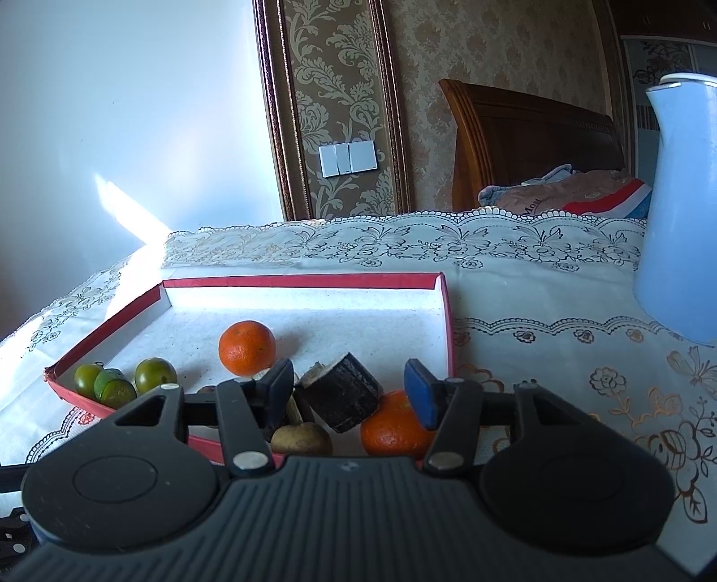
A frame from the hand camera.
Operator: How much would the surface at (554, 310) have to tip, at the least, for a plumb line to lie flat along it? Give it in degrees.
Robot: 90 degrees
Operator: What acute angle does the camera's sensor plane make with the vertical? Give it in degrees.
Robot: 27 degrees
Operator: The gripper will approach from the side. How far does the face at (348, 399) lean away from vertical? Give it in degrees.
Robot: 21 degrees
